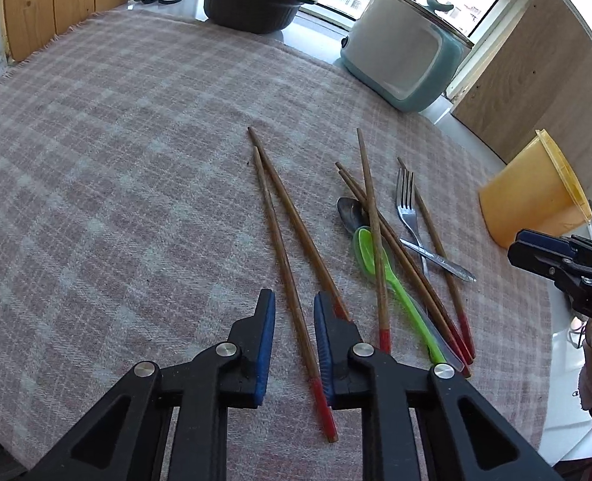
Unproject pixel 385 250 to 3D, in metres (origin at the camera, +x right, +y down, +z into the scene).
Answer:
(0.071, 0.008, 0.205)

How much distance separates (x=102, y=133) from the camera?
166 mm

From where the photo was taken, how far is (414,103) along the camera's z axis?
28.2 cm

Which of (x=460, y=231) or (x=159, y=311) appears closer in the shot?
(x=159, y=311)

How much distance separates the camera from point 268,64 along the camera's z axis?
0.273 metres

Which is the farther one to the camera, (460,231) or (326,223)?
(460,231)

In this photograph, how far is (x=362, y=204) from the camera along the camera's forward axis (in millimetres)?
210

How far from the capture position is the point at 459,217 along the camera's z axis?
0.271 meters

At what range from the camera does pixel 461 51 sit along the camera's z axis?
211 mm

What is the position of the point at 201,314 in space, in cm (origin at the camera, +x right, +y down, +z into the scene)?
(-5.5, 4.4, 14.6)

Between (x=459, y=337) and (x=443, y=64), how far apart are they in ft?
0.947

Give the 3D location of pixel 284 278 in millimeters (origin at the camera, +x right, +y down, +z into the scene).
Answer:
(-7, 24, 170)

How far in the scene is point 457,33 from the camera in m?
0.209

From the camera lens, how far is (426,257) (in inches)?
8.51

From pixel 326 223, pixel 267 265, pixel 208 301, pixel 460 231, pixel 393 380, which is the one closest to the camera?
pixel 393 380

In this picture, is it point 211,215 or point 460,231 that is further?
point 460,231

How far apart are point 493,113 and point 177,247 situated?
0.583 meters

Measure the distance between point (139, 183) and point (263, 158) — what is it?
0.098 meters

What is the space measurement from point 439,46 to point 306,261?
28.7cm

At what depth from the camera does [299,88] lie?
26.8cm

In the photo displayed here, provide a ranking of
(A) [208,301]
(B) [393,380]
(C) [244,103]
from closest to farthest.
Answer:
(B) [393,380]
(A) [208,301]
(C) [244,103]

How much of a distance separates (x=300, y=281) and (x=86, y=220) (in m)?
0.153

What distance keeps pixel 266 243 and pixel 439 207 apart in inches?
7.94
